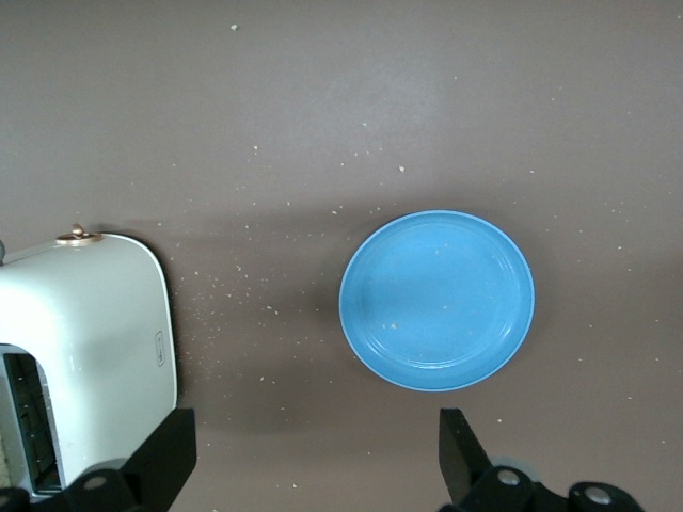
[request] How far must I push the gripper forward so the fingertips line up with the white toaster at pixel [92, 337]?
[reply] 6.4 inches
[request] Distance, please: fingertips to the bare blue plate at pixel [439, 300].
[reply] 11.8 inches
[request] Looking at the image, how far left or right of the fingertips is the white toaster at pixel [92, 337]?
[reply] 7.5 inches left
